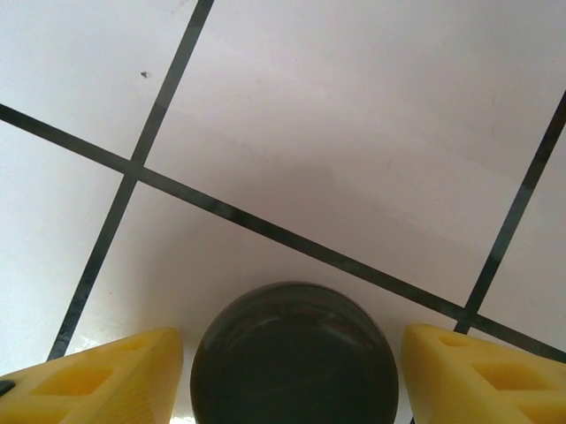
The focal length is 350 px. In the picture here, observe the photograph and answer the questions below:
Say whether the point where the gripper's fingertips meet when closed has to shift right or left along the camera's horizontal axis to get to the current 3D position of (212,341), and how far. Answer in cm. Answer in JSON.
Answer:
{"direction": "left", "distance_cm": 1.8}

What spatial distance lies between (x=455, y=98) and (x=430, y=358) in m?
0.067

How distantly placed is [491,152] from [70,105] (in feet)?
0.375

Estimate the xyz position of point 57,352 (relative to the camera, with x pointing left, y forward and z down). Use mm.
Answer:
(63, 96, 38)

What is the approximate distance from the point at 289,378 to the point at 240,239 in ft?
0.121

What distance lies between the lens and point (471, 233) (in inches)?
3.73

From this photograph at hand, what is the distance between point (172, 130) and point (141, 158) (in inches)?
0.44

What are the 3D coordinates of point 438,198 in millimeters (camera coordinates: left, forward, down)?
(-42, 94, -5)

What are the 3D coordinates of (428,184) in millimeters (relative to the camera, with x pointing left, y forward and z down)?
(-39, 94, -9)

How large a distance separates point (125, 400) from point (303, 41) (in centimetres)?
9.2

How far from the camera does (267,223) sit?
0.094 meters

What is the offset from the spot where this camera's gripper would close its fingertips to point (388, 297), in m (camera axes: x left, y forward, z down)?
(-0.027, 0.002, -0.012)

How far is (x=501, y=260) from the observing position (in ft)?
0.312

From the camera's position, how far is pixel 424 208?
94 millimetres

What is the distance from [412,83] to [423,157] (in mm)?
20

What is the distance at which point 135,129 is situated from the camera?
3.67 inches

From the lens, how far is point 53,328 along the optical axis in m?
0.096

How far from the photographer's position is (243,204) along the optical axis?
94 millimetres

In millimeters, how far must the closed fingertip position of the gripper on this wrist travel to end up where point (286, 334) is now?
19

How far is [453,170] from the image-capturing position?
94 millimetres

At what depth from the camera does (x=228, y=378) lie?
0.077 metres
